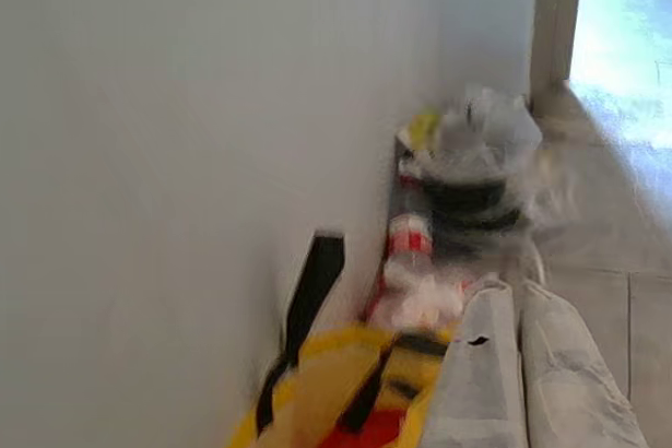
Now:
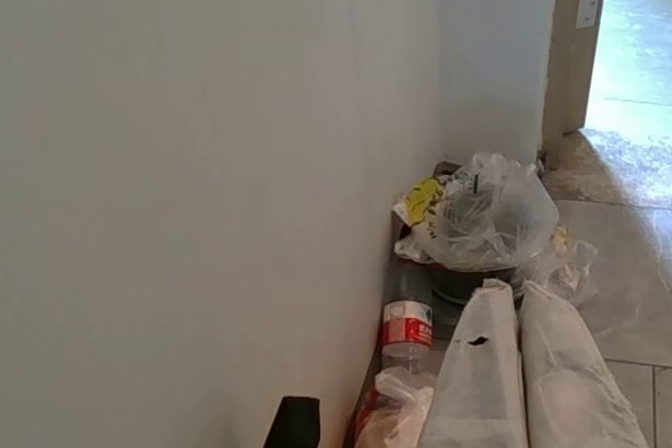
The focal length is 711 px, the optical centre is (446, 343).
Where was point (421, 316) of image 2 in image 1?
[422, 231]
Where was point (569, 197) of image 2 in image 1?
[555, 139]
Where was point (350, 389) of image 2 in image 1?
[361, 283]
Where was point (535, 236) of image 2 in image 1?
[521, 151]
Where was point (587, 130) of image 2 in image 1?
[571, 82]
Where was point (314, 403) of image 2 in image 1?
[339, 242]
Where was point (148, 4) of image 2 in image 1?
out of view
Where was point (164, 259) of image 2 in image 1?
[229, 97]
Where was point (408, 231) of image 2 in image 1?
[409, 154]
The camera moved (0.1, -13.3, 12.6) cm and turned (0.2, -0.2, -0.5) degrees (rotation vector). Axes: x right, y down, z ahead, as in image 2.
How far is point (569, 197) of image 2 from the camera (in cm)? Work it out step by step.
Match in image 1: (555, 139)
Lens distortion: small
Without the rotation = (555, 139) rotated by (-0.2, 0.2, 0.5) degrees = (559, 143)
Parallax in y = 143 − 197 = -54 px
Pixels from centre = 143 − 343 = -200 px
Depth = (focal length × move down − pixels from centre × move ahead) / parallax = (711 × (-13.3) − (-200) × 12.6) / (-54) = (-9456.3 − (-2520)) / (-54) = -6936.3 / (-54) = 128.5 cm
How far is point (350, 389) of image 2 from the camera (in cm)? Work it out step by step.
Match in image 1: (361, 283)
Lens distortion: small
Without the rotation = (361, 283) rotated by (-0.2, 0.2, 0.5) degrees = (364, 285)
Parallax in y = 285 − 389 = -104 px
Pixels from centre = 285 − 343 = -58 px
Depth = (focal length × move down − pixels from centre × move ahead) / parallax = (711 × (-13.3) − (-58) × 12.6) / (-104) = (-9456.3 − (-730.8)) / (-104) = -8725.5 / (-104) = 83.9 cm
